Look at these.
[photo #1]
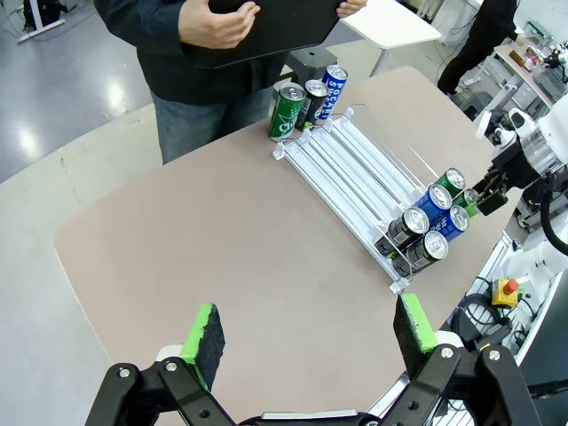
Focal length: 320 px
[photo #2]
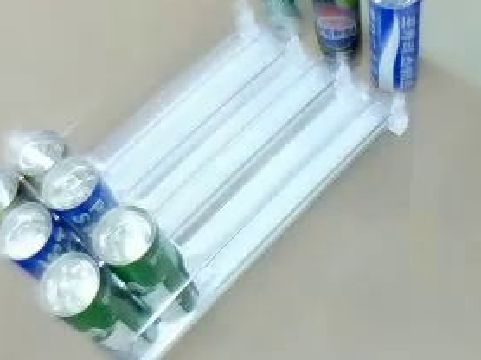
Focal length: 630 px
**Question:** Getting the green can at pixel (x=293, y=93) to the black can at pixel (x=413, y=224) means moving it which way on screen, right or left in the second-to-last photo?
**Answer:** Right

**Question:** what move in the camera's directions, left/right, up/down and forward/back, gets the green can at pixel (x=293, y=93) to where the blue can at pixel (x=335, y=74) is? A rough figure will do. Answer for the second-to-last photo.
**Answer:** 94 mm right, 68 mm up, 53 mm forward

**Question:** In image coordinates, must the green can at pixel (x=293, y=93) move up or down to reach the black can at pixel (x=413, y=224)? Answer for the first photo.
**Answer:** Down

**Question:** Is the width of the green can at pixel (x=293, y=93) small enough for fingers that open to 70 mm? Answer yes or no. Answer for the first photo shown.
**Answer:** Yes

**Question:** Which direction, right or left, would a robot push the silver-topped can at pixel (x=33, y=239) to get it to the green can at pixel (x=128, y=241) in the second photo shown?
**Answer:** Right

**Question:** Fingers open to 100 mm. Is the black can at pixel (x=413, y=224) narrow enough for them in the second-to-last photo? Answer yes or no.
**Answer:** Yes

